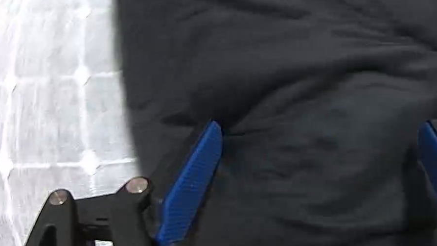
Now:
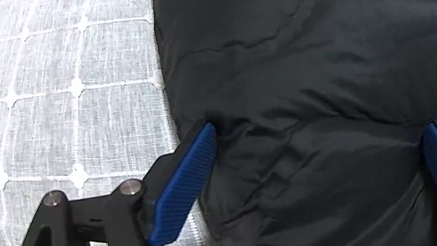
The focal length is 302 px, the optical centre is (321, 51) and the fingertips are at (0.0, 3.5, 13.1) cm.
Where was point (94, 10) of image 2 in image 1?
out of view
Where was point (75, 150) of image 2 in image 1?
[84, 137]
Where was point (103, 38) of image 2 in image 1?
[108, 27]
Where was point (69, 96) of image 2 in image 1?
[74, 83]
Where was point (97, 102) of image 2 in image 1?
[104, 90]
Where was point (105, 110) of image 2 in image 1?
[114, 99]
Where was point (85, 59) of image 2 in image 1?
[90, 46]
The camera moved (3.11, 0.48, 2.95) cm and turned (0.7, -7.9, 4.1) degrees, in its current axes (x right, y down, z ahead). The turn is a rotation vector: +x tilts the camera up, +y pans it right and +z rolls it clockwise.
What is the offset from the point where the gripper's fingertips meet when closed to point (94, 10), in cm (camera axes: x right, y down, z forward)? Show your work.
In image 1: out of view, so can't triangulate
Depth by eye ≈ 22.9 cm
Right of the camera ≈ -21.9 cm
Down from the camera ≈ -3.9 cm
Offset = (right, down, depth) − fingertips = (-21.9, -3.9, 22.9) − (0.0, 3.5, 13.1) = (-21.9, -7.4, 9.8) cm
Between the fingers? no
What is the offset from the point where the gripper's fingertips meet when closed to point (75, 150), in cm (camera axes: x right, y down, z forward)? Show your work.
In image 1: (84, 137)
Lens distortion: too large to triangulate
Depth by eye ≈ 14.9 cm
Right of the camera ≈ -17.0 cm
Down from the camera ≈ 6.9 cm
Offset = (right, down, depth) − fingertips = (-17.0, 6.9, 14.9) − (0.0, 3.5, 13.1) = (-17.0, 3.4, 1.8) cm
Between the fingers? no
